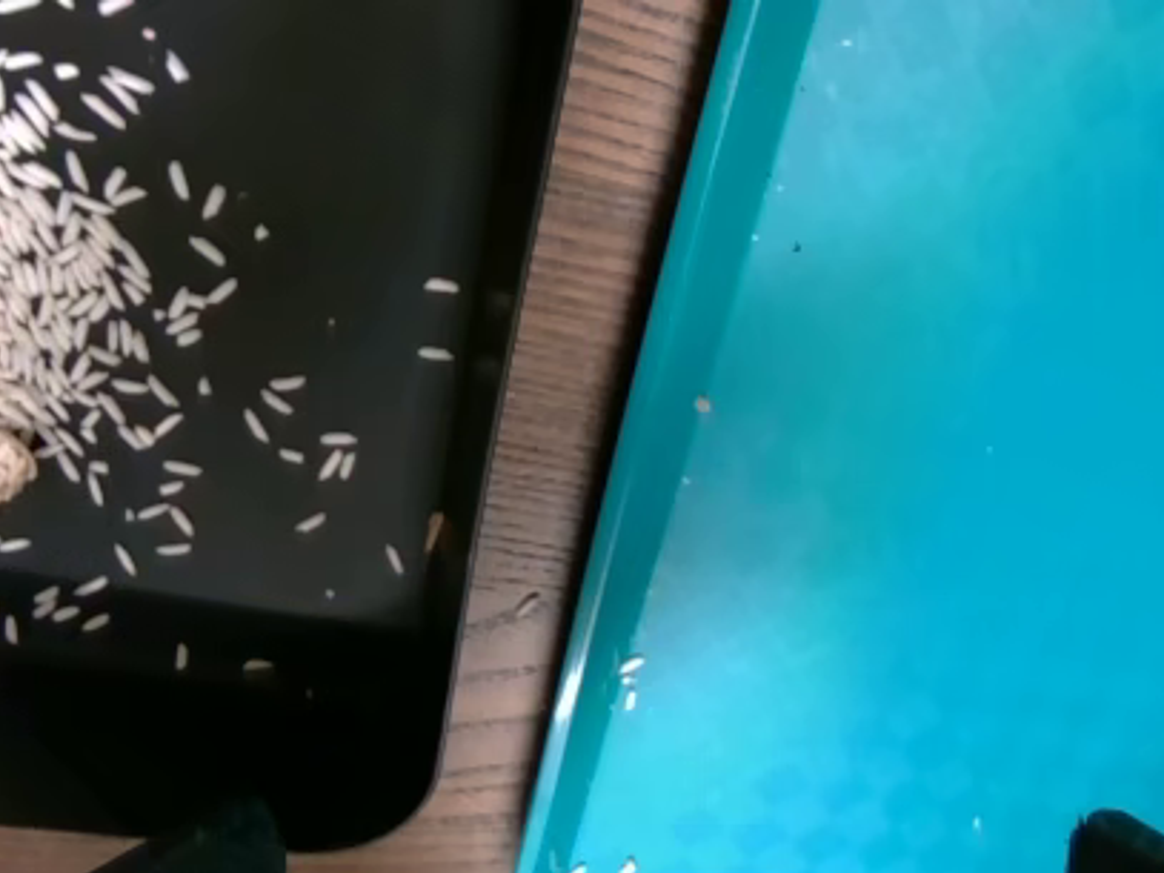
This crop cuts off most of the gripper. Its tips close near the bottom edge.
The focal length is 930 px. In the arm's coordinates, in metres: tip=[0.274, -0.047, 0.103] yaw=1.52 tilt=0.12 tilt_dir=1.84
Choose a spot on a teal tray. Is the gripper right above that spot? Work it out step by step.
Teal tray: pixel (1096, 513)
Where the gripper would land: (617, 486)
Gap right in the picture ≈ 0.110 m
Gap up in the picture ≈ -0.015 m
Picture right, in the arm's axes = (cos(yaw), sin(yaw)) = (cos(1.52), sin(1.52)) = (0.051, 0.999)
Picture up, in the arm's axes = (-sin(yaw), cos(yaw)) = (-0.999, 0.051)
Move = gap right × picture right + gap up × picture up = 0.110 × (0.051, 0.999) + (-0.015) × (-0.999, 0.051) = (0.021, 0.109) m
Goal = tip + move = (0.274, -0.047) + (0.021, 0.109) = (0.295, 0.062) m
Length of the move = √(0.021² + 0.109²) = 0.111 m
Lined up (within 0.02 m)? 0.111 ≥ 0.02, so no
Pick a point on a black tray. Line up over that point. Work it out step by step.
Black tray: pixel (361, 113)
Where the gripper would land: (617, 486)
Gap right in the picture ≈ -0.043 m
Gap up in the picture ≈ 0.068 m
Picture right, in the arm's axes = (cos(yaw), sin(yaw)) = (cos(1.52), sin(1.52)) = (0.051, 0.999)
Picture up, in the arm's axes = (-sin(yaw), cos(yaw)) = (-0.999, 0.051)
Move = gap right × picture right + gap up × picture up = -0.043 × (0.051, 0.999) + 0.068 × (-0.999, 0.051) = (-0.070, -0.039) m
Goal = tip + move = (0.274, -0.047) + (-0.070, -0.039) = (0.204, -0.086) m
Length of the move = √((-0.070)² + (-0.039)²) = 0.080 m
Lined up to begin with (within 0.02 m)? 0.080 ≥ 0.02, so no
